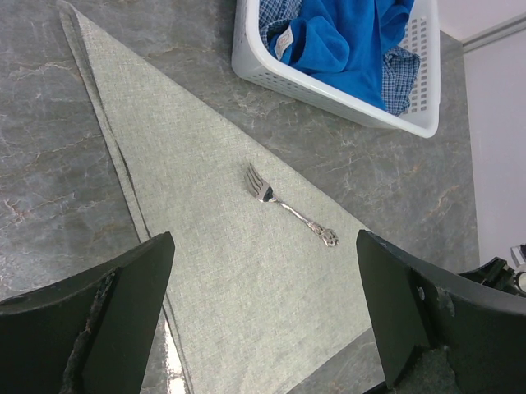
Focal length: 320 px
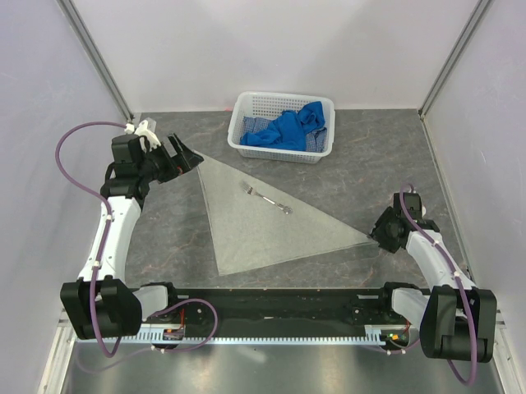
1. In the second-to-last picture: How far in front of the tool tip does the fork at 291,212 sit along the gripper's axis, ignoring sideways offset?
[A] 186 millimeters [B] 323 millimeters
A
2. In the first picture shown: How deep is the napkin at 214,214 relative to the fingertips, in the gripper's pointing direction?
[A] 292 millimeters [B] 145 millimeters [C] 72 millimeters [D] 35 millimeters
B
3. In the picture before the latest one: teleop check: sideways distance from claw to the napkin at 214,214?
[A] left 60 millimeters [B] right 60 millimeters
A
